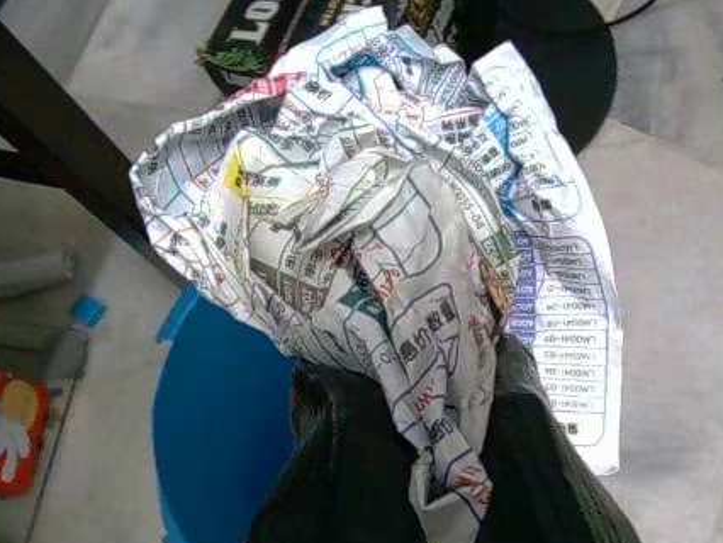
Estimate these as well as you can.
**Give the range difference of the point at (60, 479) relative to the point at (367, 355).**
By about 63.3 centimetres.

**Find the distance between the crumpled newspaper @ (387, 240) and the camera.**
7.4 centimetres, roughly.

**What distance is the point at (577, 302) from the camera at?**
Somewhere near 11.6 centimetres.

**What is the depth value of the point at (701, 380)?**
61.1 centimetres from the camera.

